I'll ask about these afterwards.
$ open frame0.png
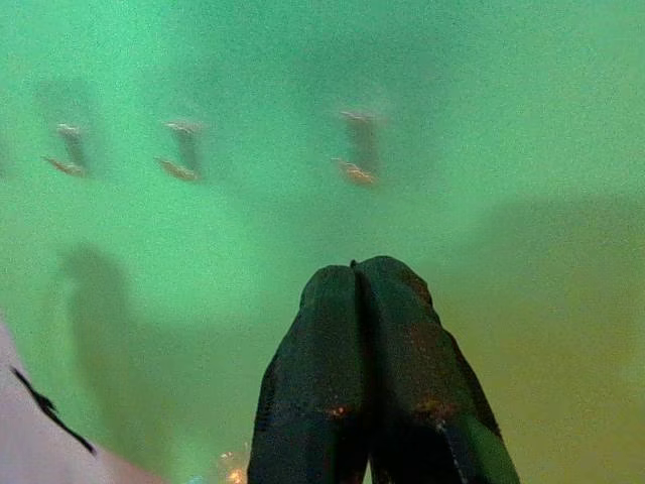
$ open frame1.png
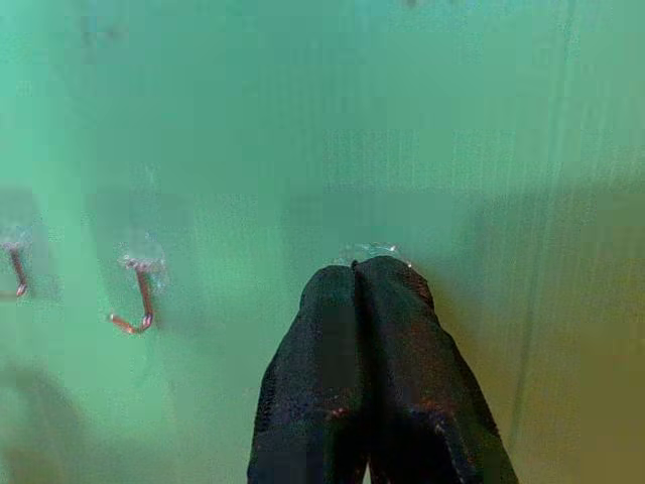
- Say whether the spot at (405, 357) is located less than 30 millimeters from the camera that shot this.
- Nope.
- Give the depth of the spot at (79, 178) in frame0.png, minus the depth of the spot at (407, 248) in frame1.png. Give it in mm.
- 130 millimeters.
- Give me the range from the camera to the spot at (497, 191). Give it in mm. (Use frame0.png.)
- 125 millimeters.
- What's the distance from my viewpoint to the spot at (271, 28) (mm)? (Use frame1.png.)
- 96 millimeters.
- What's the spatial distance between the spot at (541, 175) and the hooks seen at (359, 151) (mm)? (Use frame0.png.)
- 58 millimeters.
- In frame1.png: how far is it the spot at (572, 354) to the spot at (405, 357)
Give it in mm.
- 52 millimeters.
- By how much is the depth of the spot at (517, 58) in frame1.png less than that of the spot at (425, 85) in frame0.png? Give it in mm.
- 46 millimeters.
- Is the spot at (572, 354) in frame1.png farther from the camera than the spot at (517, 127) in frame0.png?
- Nope.
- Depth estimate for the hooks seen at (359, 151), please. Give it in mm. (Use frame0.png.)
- 143 millimeters.
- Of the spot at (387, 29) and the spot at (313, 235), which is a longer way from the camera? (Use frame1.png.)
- The spot at (313, 235).
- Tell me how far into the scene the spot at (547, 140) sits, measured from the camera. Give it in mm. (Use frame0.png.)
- 115 millimeters.
